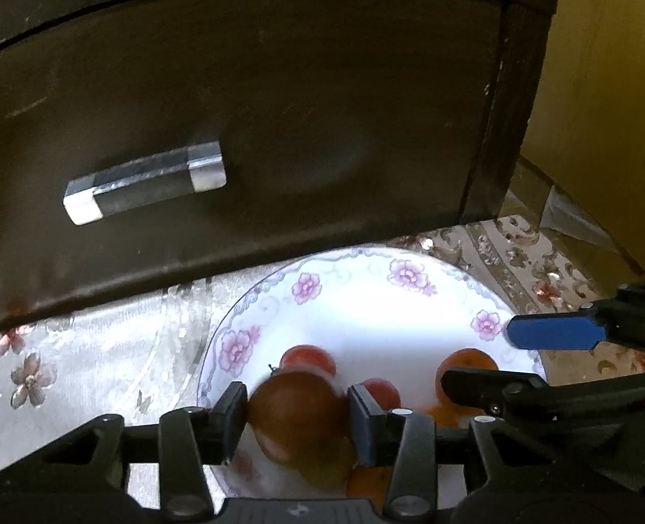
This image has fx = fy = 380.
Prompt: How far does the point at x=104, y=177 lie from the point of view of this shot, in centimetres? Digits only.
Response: 18

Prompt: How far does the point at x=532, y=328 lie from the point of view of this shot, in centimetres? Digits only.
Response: 16

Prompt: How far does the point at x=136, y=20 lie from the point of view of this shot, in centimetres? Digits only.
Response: 14

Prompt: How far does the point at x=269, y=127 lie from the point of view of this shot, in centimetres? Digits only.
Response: 20

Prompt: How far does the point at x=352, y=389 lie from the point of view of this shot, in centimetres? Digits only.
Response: 13

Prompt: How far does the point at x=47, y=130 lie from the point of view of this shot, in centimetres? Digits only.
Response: 15

